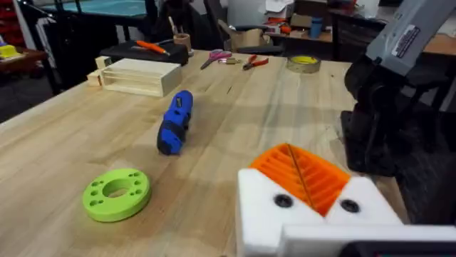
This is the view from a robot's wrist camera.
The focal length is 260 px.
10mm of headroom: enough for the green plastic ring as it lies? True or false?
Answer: False.
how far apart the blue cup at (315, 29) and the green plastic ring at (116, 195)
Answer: 1915mm.
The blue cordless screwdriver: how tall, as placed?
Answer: 44mm.
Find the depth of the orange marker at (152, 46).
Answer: 793mm.
